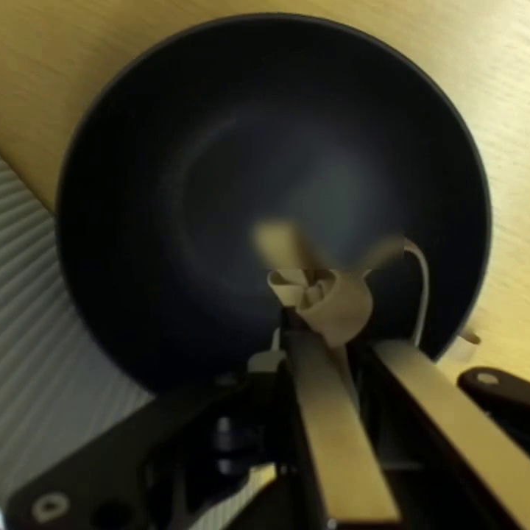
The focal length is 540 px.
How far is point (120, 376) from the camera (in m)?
0.251
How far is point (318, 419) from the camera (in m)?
0.097
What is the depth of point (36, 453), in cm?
18.4
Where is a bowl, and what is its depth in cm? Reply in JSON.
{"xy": [160, 133], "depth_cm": 25.2}
